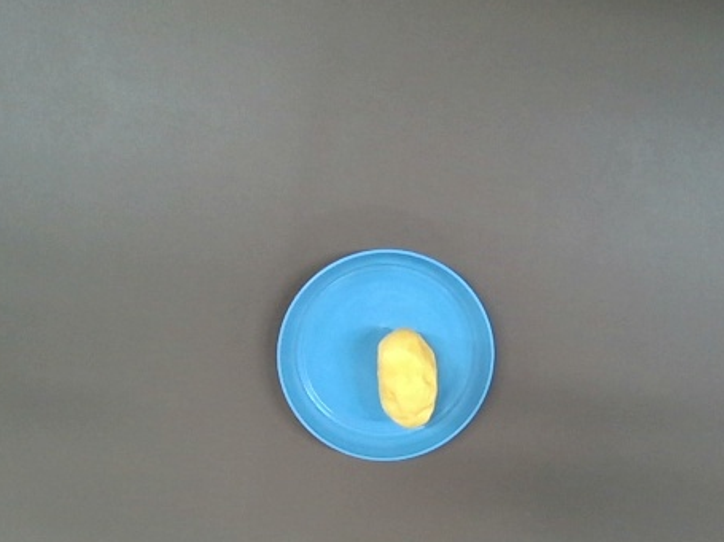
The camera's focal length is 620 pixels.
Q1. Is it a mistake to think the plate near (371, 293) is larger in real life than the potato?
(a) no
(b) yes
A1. a

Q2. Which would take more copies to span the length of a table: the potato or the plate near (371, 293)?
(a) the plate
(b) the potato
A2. b

